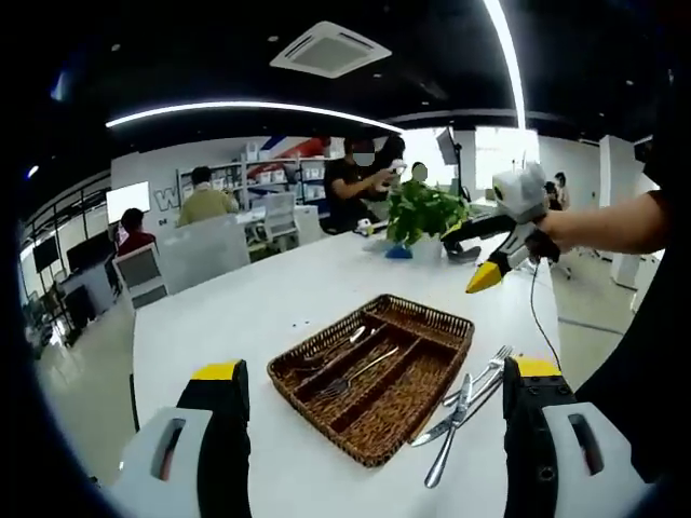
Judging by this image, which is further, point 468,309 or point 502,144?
point 502,144

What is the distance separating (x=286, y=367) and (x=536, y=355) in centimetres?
52.1

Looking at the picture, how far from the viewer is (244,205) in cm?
435.2

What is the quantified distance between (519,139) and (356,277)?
519.0 centimetres

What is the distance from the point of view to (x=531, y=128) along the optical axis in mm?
3296

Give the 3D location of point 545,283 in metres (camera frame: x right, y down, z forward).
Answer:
(0.668, 0.064, 0.662)

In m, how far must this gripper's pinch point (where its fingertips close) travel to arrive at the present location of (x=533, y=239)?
0.254

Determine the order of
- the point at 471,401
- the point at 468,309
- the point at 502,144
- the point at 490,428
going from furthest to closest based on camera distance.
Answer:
the point at 502,144 > the point at 468,309 > the point at 471,401 > the point at 490,428

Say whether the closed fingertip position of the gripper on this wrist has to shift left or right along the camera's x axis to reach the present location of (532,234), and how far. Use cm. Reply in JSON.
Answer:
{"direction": "right", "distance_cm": 21.3}

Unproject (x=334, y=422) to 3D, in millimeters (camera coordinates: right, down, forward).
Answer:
(-47, 217, 260)

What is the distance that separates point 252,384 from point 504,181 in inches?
20.88

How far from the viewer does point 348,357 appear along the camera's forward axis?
39.8 cm

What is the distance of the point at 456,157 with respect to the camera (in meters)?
1.838

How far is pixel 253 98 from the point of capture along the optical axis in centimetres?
259.5

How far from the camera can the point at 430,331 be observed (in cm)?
49.2

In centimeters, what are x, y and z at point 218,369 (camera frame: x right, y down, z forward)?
(-7.2, 5.0, 8.4)

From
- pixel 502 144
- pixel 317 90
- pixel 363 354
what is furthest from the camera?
pixel 502 144

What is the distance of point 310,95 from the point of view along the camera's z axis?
307.4 centimetres

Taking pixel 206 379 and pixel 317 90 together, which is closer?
pixel 206 379

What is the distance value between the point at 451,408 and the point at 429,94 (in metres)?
4.617

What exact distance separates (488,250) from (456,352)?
2.649 ft

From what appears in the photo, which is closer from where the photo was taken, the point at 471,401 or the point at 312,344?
the point at 471,401

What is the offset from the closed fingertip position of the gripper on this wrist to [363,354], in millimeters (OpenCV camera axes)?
(-6, 125, 306)

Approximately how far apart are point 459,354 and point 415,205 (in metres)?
0.571

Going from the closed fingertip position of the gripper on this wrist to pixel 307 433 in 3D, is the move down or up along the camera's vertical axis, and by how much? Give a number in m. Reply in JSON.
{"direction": "down", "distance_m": 0.204}

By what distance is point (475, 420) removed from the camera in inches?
10.61

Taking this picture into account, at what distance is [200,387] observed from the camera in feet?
0.223
